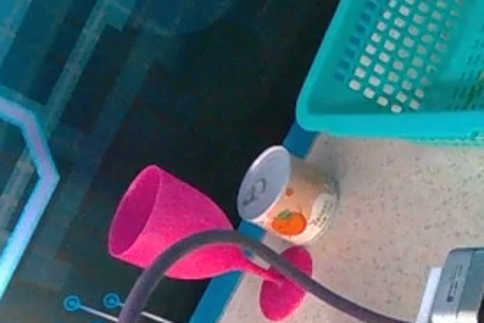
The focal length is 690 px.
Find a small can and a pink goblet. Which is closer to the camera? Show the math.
Small can: at (286, 197), depth ≈ 60.2 cm
Pink goblet: at (162, 208), depth ≈ 53.8 cm
Depths: 53.8 < 60.2
Closer: pink goblet
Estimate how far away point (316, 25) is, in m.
0.758
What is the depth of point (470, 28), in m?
0.562
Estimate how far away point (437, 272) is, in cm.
30.9
